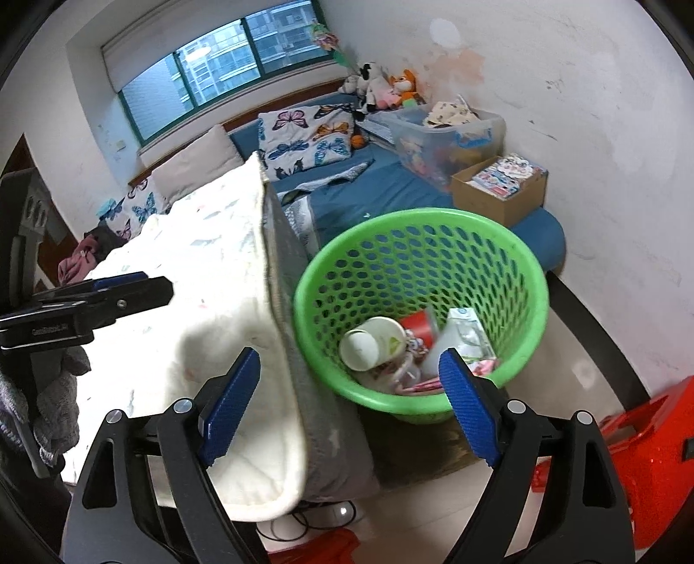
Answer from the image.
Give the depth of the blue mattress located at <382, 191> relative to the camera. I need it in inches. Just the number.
37.9

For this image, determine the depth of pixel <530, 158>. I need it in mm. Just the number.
663

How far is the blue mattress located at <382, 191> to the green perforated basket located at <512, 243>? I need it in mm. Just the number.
757

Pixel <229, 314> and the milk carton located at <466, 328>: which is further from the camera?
milk carton located at <466, 328>

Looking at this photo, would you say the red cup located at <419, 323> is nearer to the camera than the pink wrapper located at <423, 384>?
no

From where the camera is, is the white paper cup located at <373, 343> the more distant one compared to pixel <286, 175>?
no

